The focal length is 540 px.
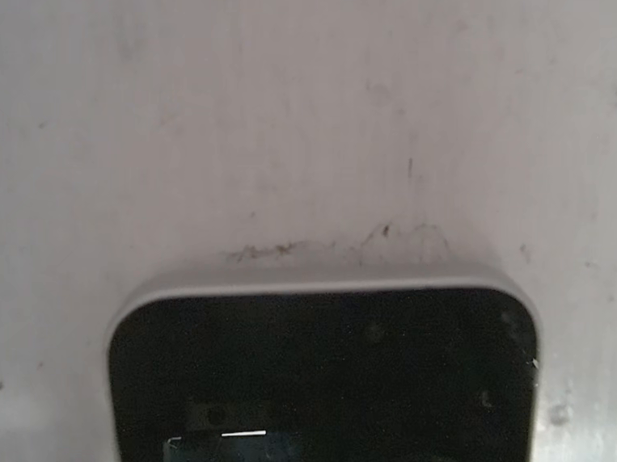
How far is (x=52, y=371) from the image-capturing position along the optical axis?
100 millimetres

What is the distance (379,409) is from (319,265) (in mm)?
26

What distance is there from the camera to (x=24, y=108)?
0.286 ft

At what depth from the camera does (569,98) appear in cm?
9.0

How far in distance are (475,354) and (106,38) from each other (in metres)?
0.08

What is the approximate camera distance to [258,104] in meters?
0.09

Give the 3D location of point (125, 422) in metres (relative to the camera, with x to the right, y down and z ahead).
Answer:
(-0.031, 0.031, 0.096)

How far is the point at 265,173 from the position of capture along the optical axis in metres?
0.09

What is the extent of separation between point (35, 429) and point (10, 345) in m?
0.02

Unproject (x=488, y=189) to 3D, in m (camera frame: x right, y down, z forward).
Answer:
(0.032, -0.007, 0.094)

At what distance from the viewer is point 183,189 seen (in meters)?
0.09

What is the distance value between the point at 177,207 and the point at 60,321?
0.095ft

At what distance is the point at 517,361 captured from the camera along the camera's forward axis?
0.312 ft

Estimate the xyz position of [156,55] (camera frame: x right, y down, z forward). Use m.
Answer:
(-0.023, -0.026, 0.086)

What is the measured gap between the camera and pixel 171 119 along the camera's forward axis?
8.9cm

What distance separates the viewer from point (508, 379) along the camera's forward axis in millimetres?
96

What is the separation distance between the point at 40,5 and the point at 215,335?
0.06 m

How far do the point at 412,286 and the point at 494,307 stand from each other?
1.4 cm
